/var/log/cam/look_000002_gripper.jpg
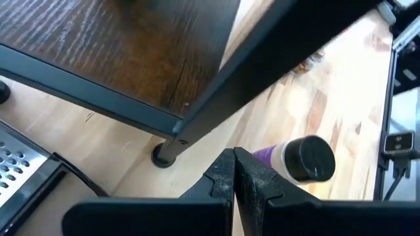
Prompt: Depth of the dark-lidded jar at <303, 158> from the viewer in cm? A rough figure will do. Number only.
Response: 19

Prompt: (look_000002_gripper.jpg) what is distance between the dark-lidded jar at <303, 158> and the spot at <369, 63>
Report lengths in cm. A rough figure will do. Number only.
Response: 45

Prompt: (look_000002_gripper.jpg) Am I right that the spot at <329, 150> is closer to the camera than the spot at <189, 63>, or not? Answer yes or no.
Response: No

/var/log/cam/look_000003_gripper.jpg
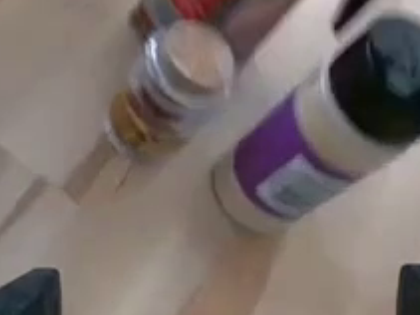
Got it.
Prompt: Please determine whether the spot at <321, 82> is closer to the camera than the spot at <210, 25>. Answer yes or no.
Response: Yes

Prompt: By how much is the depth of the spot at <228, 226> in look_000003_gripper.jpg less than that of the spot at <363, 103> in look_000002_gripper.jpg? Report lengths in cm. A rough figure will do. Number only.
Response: 13

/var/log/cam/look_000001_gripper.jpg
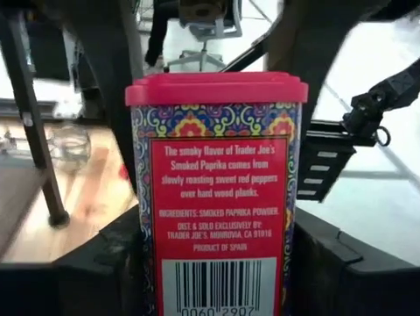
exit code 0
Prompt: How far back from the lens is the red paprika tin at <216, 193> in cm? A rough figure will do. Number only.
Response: 7

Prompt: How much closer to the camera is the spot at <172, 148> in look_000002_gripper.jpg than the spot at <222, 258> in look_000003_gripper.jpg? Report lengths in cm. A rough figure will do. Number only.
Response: 11

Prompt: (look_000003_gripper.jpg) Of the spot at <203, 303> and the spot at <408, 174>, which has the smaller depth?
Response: spot at <203, 303>

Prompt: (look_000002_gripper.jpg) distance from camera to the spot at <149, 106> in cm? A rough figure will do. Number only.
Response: 15

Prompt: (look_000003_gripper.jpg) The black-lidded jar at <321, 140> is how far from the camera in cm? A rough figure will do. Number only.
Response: 24

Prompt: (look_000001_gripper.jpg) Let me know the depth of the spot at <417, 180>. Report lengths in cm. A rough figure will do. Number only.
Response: 188

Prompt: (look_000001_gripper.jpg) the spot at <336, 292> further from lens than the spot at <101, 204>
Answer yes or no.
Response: No

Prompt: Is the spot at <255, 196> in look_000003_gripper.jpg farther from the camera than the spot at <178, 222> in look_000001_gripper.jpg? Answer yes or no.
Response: Yes

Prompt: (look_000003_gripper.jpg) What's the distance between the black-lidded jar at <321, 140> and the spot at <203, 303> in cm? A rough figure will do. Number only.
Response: 9

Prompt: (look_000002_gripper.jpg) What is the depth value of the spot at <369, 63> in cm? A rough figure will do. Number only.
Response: 49

